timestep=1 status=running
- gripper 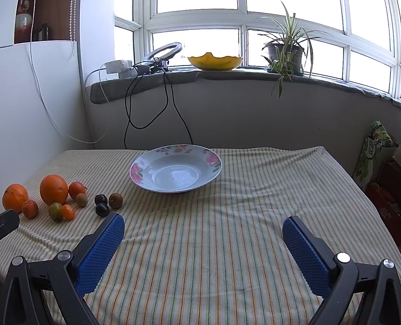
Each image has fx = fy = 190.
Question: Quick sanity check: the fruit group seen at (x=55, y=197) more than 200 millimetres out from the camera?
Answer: yes

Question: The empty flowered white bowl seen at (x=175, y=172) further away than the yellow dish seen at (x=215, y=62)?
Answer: no

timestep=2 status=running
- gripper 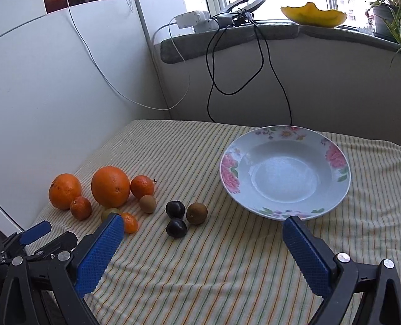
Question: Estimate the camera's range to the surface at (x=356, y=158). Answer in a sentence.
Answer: The surface at (x=356, y=158) is at a depth of 237 millimetres.

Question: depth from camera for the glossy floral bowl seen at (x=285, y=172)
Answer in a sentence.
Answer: The estimated depth of the glossy floral bowl seen at (x=285, y=172) from the camera is 251 millimetres.

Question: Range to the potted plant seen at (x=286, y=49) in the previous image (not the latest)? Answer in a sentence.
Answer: From the lens, the potted plant seen at (x=286, y=49) in the previous image (not the latest) is about 473 millimetres away.

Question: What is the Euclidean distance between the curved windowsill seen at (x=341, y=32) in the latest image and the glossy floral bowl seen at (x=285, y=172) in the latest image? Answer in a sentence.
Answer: The distance from the curved windowsill seen at (x=341, y=32) in the latest image to the glossy floral bowl seen at (x=285, y=172) in the latest image is 388 millimetres.

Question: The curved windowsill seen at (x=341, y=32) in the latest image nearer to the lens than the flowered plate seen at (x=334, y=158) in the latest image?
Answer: no

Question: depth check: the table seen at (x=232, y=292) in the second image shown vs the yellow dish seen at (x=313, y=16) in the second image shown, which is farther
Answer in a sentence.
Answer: Out of the table seen at (x=232, y=292) in the second image shown and the yellow dish seen at (x=313, y=16) in the second image shown, the one further from the camera is the yellow dish.

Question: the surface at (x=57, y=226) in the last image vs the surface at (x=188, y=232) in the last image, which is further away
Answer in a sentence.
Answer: Of the pair the surface at (x=57, y=226) in the last image and the surface at (x=188, y=232) in the last image, the one farther out is the surface at (x=57, y=226) in the last image.

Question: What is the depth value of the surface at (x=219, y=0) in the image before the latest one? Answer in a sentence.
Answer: The range from the camera to the surface at (x=219, y=0) in the image before the latest one is 983 millimetres.

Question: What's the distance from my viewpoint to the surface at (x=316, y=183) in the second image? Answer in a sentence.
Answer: The camera's distance to the surface at (x=316, y=183) in the second image comes out to 219 millimetres.

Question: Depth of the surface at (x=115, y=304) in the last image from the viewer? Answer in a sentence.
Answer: The distance between the lens and the surface at (x=115, y=304) in the last image is 154 millimetres.

